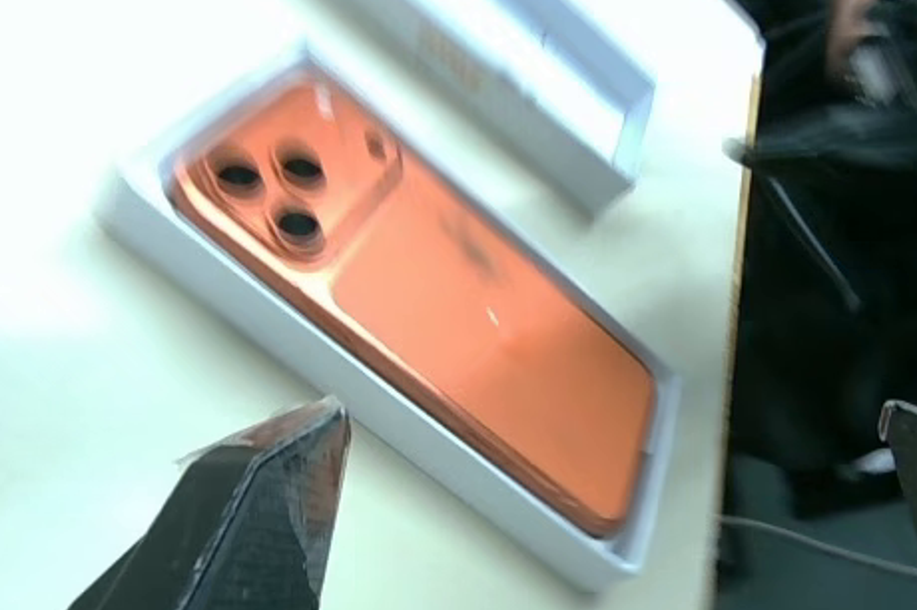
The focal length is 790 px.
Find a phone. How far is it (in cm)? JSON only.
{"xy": [305, 190], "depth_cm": 21.8}
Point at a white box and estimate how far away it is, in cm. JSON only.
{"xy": [138, 214], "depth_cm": 18.9}
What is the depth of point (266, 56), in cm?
24.6
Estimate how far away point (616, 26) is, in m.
0.434
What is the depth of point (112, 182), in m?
0.191
